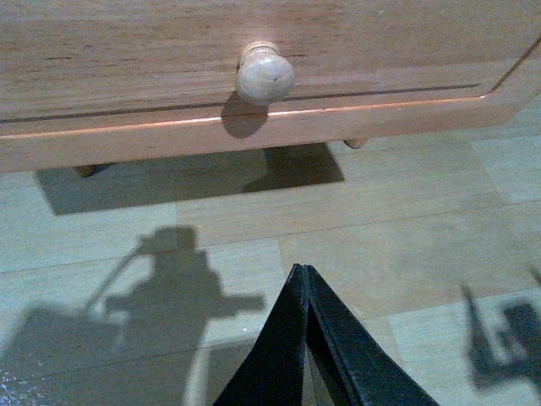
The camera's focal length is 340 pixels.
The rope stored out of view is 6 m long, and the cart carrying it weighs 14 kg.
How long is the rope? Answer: The rope is 6 m long.
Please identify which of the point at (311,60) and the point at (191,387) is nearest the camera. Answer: The point at (311,60).
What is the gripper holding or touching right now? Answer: Nothing
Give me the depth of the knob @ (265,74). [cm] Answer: 14.0 centimetres.
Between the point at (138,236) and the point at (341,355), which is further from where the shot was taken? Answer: The point at (138,236).
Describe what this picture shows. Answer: A dark pointed gripper is near a wooden drawer front with a round knob, above a pale tiled or plank-like floor with shadows on it.
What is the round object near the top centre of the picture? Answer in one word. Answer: Knob
